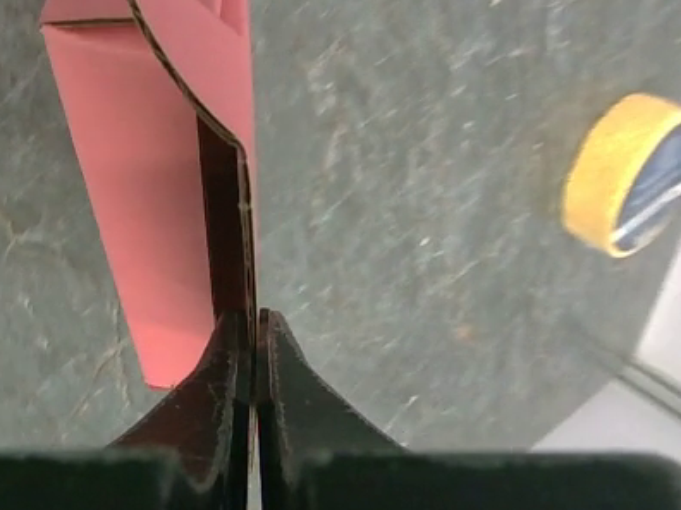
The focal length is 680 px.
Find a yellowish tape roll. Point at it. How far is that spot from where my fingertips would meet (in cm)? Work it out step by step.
Where the fingertips would meet: at (251, 323), depth ≈ 14.9 cm
Yellowish tape roll: at (645, 153), depth ≈ 40.0 cm
Ahead = object depth - fingertip depth = 40.0 - 14.9 = 25.1 cm
Right of the fingertips ≈ 23.2 cm
Down from the fingertips ≈ -7.1 cm
Distance = sqrt(ahead^2 + right^2 + down^2) = sqrt(25.1^2 + 23.2^2 + (-7.1)^2) = 34.9 cm
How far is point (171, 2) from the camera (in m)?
0.086
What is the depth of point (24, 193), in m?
0.213
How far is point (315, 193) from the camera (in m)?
0.296
